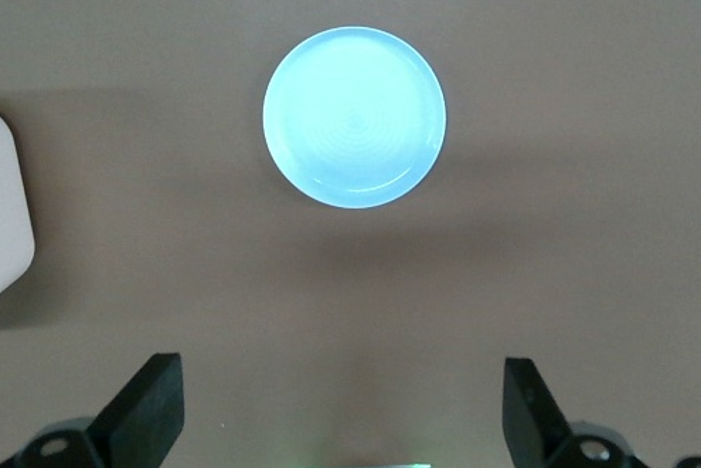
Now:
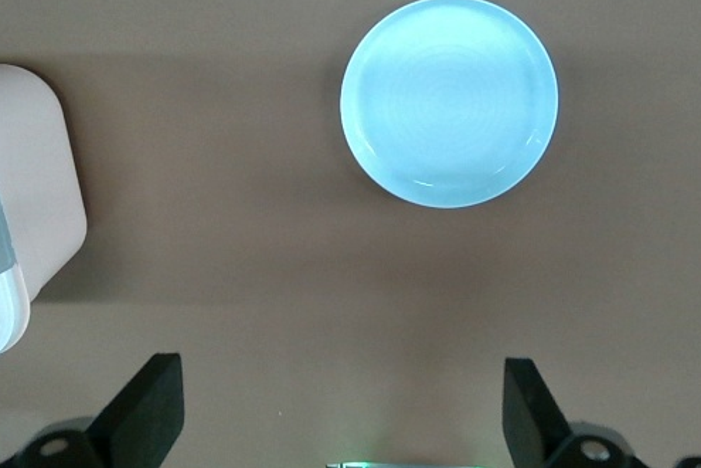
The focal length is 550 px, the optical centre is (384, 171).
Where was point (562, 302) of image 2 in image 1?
[472, 291]
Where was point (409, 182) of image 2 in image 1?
[327, 187]
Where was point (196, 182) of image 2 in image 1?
[137, 201]
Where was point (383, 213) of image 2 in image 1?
[307, 219]
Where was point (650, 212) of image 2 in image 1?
[536, 203]
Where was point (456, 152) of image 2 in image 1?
[366, 159]
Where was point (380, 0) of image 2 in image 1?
[292, 34]
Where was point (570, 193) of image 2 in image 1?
[466, 190]
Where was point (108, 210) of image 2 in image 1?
[55, 233]
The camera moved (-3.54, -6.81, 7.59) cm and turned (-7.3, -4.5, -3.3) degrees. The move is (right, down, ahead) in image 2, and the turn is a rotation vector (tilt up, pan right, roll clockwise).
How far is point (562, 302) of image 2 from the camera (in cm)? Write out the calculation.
Same point in image 1: (472, 291)
Lens distortion: small
With the camera's turn undone = (472, 291) rotated by (7.3, 4.5, 3.3) degrees = (510, 227)
Disparity in y = 227 - 302 = -75 px
Pixels from centre = 227 - 171 = 56 px
Depth = (focal length * move down - pixels from centre * move ahead) / disparity = (550 * (-6.81) - 56 * 7.59) / (-75) = (-3745.5 - 425.04) / (-75) = -4170.54 / (-75) = 55.6 cm
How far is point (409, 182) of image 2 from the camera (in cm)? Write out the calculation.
Same point in image 1: (327, 187)
Lens distortion: small
With the camera's turn undone = (327, 187) rotated by (7.3, 4.5, 3.3) degrees = (371, 115)
Disparity in y = 115 - 182 = -67 px
Pixels from centre = 115 - 171 = -56 px
Depth = (focal length * move down - pixels from centre * move ahead) / disparity = (550 * (-6.81) - (-56) * 7.59) / (-67) = (-3745.5 - (-425.04)) / (-67) = -3320.46 / (-67) = 49.6 cm
